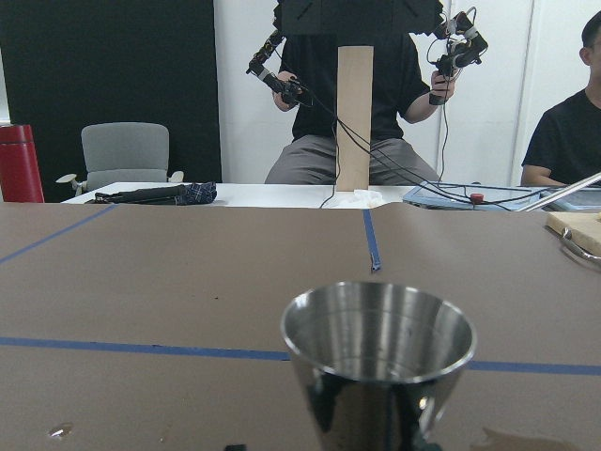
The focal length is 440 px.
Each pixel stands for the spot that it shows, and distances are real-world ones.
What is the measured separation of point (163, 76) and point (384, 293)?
2466 mm

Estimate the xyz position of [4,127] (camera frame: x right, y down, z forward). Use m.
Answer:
(-0.509, -0.172, 0.745)

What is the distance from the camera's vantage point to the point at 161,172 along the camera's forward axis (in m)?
2.373

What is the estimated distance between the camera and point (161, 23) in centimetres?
225.8

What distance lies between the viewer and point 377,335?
0.437 feet

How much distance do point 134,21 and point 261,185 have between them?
4.877 ft

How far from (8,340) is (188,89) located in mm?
2218

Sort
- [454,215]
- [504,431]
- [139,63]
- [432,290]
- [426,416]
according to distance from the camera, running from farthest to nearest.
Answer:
[139,63], [454,215], [432,290], [504,431], [426,416]

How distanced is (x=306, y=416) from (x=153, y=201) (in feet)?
2.847

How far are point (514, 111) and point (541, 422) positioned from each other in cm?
252.2

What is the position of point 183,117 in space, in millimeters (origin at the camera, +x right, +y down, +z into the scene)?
(-641, -601, 2386)

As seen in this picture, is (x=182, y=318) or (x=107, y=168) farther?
(x=107, y=168)

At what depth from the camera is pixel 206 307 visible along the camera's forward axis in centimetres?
37.1

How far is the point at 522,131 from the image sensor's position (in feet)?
7.957

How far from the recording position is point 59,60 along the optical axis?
2.328m

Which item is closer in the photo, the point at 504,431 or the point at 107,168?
the point at 504,431

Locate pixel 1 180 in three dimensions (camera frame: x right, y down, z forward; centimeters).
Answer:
(-52.9, -8.3, 76.7)

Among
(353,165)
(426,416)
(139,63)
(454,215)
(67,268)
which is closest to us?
(426,416)

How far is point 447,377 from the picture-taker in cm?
9.5

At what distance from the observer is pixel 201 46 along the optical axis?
7.510 feet

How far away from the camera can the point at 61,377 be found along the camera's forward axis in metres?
0.281

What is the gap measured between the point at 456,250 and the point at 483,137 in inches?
86.76
